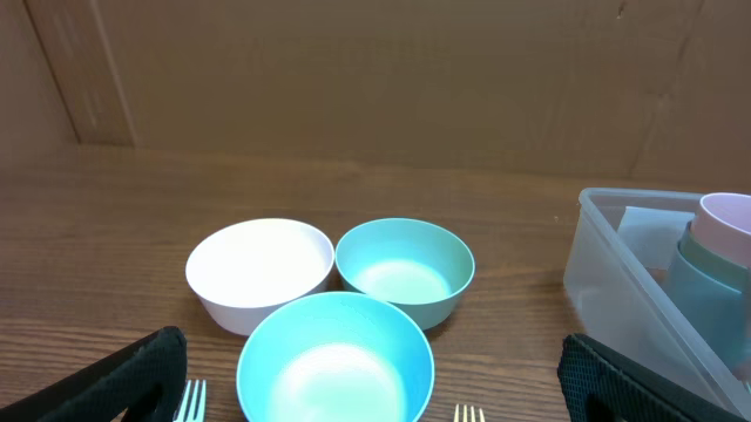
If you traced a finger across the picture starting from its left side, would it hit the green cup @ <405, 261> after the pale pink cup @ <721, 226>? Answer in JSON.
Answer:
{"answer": "no"}
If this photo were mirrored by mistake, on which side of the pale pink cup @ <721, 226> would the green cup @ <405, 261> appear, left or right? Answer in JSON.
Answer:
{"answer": "right"}
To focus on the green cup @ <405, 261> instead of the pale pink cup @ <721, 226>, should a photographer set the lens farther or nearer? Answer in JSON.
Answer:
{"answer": "farther"}
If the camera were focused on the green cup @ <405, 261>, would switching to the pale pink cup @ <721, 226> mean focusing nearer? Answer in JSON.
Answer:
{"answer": "yes"}
